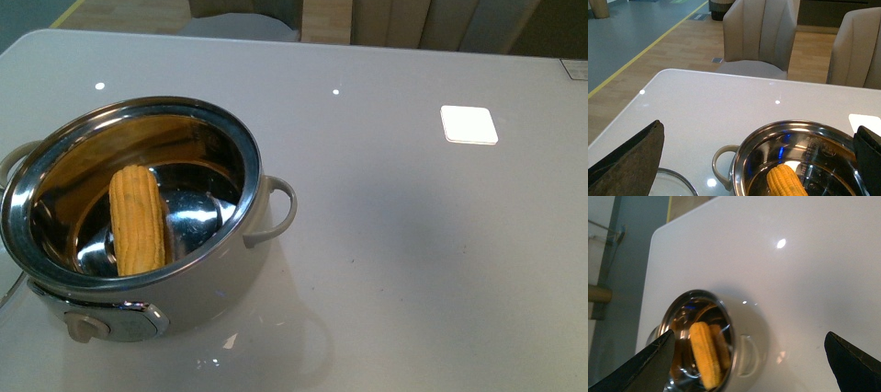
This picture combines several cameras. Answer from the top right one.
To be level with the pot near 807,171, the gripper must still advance 20 centimeters.
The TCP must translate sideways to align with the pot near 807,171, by 12 centimeters right.
